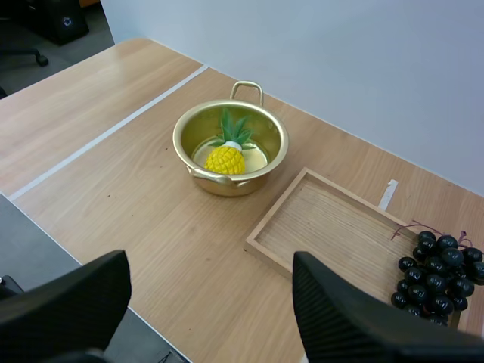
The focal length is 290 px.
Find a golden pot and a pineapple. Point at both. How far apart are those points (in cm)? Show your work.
Golden pot: at (197, 126), depth ≈ 46.8 cm
Pineapple: at (225, 159), depth ≈ 41.6 cm
Gap across the image ≈ 7.4 cm
Depth gap = 46.8 - 41.6 = 5.2 cm
Total distance = √(gap across the image² + depth gap²) = √(7.4² + 5.2²) = 9.0 cm
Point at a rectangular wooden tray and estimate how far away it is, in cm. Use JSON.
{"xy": [318, 218], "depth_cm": 42.1}
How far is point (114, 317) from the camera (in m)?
0.10
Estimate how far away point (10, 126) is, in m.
0.50
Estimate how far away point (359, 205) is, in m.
0.43
